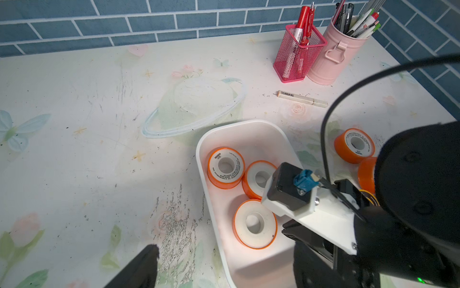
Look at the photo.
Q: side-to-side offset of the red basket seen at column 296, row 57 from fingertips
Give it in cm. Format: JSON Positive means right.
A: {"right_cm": 17.3}
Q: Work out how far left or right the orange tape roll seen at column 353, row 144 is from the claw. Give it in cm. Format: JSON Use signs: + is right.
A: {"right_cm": 28.2}
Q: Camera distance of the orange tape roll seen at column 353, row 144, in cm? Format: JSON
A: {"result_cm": 35.2}
